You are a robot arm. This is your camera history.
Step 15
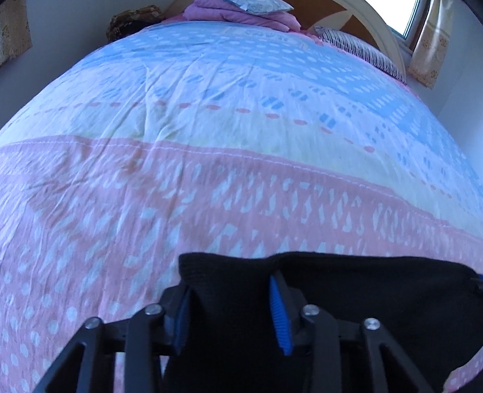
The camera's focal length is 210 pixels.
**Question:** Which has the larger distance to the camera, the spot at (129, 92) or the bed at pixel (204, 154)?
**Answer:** Of the spot at (129, 92) and the bed at pixel (204, 154), the more remote from the camera is the spot at (129, 92).

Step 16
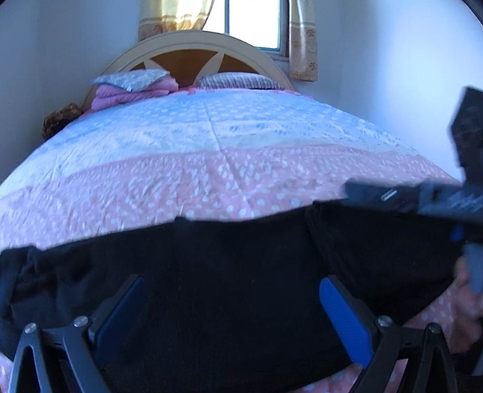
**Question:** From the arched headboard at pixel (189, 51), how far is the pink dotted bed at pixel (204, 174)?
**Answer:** As the crow flies, the arched headboard at pixel (189, 51) to the pink dotted bed at pixel (204, 174) is 1655 mm.

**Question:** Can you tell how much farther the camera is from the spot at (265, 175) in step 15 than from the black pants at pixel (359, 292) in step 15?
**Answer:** From the viewpoint, the spot at (265, 175) in step 15 is farther than the black pants at pixel (359, 292) in step 15 by approximately 60 mm.

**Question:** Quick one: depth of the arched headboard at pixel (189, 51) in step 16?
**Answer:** Relative to the camera, the arched headboard at pixel (189, 51) in step 16 sits at a depth of 1420 mm.

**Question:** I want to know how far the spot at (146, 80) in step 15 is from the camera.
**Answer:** The depth of the spot at (146, 80) in step 15 is 246 mm.

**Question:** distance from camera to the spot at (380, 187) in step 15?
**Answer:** The picture puts the spot at (380, 187) in step 15 at a depth of 192 mm.

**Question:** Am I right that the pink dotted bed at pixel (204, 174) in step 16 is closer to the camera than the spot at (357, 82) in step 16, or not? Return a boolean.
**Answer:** true

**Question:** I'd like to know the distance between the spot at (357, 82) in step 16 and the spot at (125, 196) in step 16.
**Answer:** As the crow flies, the spot at (357, 82) in step 16 to the spot at (125, 196) in step 16 is 2294 mm.

